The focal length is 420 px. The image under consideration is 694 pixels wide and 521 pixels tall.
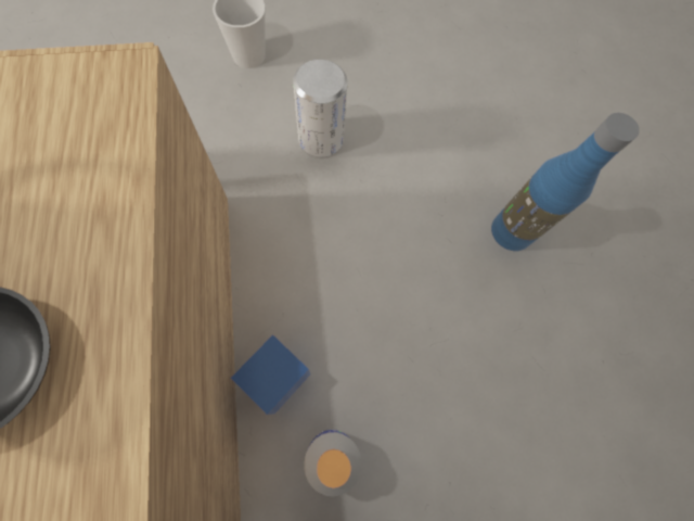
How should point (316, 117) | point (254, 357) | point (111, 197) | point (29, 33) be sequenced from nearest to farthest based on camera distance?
point (111, 197), point (254, 357), point (316, 117), point (29, 33)

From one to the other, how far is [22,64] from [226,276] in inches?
10.82

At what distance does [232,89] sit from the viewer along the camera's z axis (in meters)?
0.645

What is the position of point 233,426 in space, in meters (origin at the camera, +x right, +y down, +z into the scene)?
(-0.126, 0.184, 0.470)

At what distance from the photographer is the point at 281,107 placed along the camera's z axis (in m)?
0.639

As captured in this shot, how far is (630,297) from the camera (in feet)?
1.857

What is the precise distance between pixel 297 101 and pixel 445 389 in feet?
1.298

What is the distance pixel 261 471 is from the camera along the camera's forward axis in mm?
474

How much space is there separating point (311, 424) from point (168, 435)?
24.5 centimetres

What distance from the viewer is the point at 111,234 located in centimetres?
28.3

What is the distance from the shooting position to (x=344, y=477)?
0.372 metres

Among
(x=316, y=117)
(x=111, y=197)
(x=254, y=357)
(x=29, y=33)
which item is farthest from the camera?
(x=29, y=33)

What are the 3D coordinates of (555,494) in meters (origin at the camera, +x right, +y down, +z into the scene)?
(0.238, 0.266, 0.482)

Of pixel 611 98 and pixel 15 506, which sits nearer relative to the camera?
pixel 15 506

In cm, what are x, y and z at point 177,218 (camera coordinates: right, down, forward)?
(-13.7, -3.4, 34.1)

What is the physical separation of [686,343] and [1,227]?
2.408ft

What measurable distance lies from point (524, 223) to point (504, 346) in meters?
0.157

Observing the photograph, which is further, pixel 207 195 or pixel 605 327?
pixel 605 327

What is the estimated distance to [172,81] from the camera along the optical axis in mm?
370

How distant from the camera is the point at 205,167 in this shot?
18.27 inches

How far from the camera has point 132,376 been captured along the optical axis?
0.832 ft

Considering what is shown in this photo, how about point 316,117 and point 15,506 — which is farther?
point 316,117

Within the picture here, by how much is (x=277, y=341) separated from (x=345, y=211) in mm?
218
